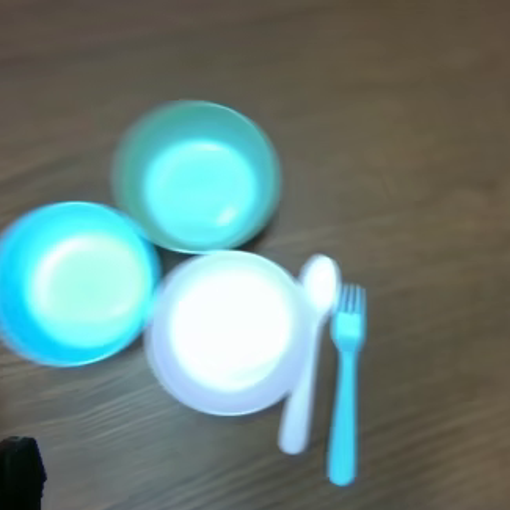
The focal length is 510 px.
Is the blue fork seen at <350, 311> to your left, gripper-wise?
Nope

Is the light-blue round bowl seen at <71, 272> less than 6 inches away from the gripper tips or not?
Nope

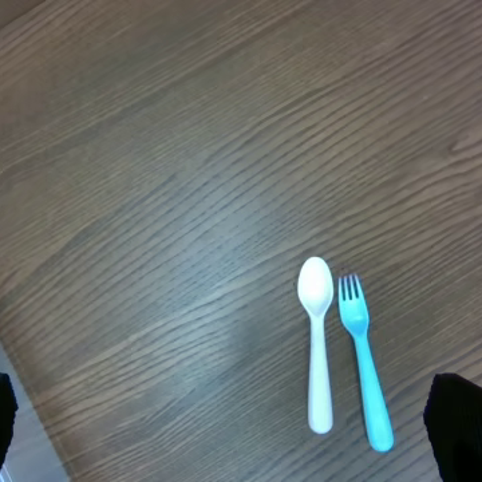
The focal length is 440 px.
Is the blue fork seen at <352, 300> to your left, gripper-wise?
Nope

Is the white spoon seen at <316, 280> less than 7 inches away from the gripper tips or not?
Nope

